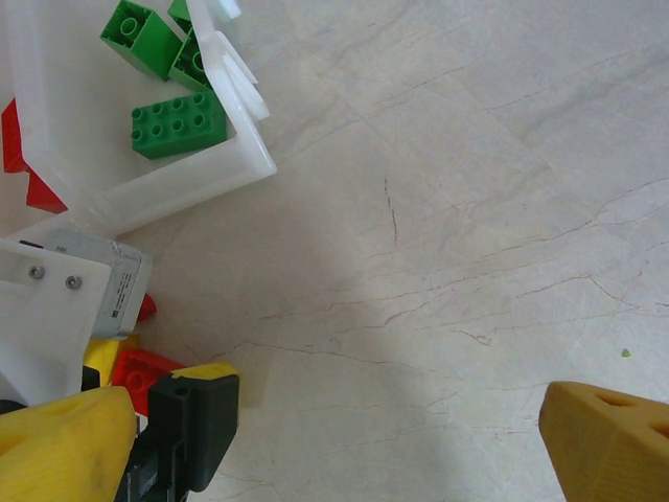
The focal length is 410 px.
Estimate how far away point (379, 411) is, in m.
0.24
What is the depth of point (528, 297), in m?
0.23
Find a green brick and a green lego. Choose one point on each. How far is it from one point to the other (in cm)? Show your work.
Green brick: pixel (184, 124), depth ≈ 27.3 cm
Green lego: pixel (136, 31), depth ≈ 27.6 cm
Offset across the image ≈ 7.3 cm
Depth offset = 27.6 - 27.3 = 0.3 cm
Straight-line distance = √(offset across the image² + depth offset²) = √(7.3² + 0.3²) = 7.3 cm
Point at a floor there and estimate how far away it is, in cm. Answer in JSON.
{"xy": [452, 250], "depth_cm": 24.0}
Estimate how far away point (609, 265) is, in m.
0.22
